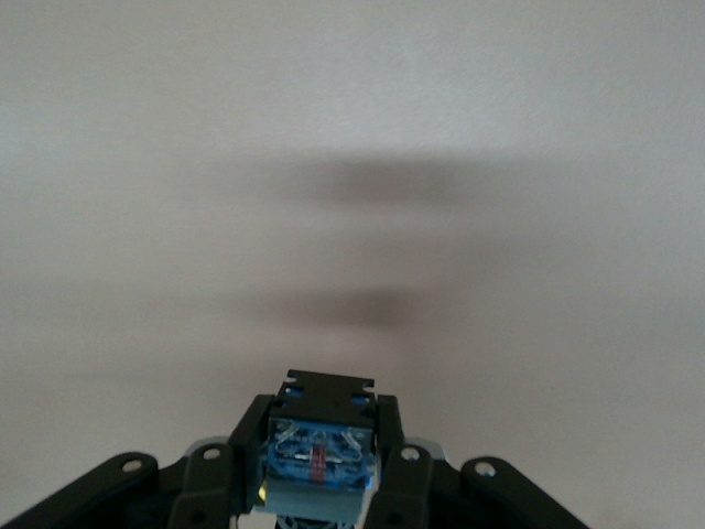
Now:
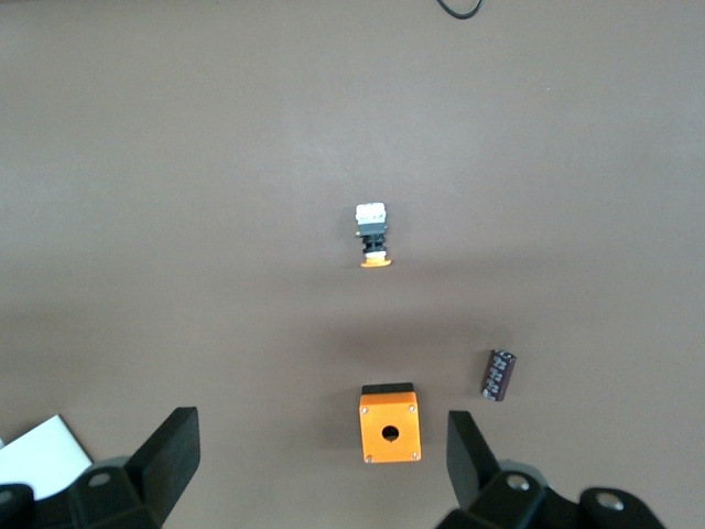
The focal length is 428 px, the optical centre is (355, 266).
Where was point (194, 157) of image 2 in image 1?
[149, 185]
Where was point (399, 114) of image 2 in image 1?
[549, 150]
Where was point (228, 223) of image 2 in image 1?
[206, 306]
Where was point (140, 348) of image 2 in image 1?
[58, 473]
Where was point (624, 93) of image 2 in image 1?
out of view
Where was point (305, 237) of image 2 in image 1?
[340, 346]
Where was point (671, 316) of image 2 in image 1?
out of view
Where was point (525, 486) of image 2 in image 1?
on the gripper
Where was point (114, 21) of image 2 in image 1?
out of view
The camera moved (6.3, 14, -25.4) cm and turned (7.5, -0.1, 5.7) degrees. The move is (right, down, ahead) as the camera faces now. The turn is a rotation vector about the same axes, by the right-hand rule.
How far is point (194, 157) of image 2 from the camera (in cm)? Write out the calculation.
In image 1: (149, 185)
Lens distortion: small
With the camera's turn undone = (149, 185) rotated by (-7.5, 0.1, -5.7) degrees = (148, 262)
Disparity in y = 262 - 157 = 105 px
Pixels from centre = 262 - 266 = -4 px
Depth = (focal length * move down - pixels from centre * move ahead) / disparity = (428 * 14 - (-4) * (-25.4)) / 105 = (5992 - 101.6) / 105 = 5890.4 / 105 = 56.1 cm
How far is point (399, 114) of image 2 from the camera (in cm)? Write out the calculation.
In image 1: (549, 150)
Lens distortion: small
With the camera's turn undone = (549, 150) rotated by (-7.5, 0.1, -5.7) degrees = (535, 190)
Disparity in x = 535 - 399 = 136 px
Pixels from centre = 535 - 355 = 180 px
Depth = (focal length * move right - pixels from centre * move ahead) / disparity = (428 * 6.3 - 180 * (-25.4)) / 136 = (2696.4 - (-4572)) / 136 = 7268.4 / 136 = 53.4 cm
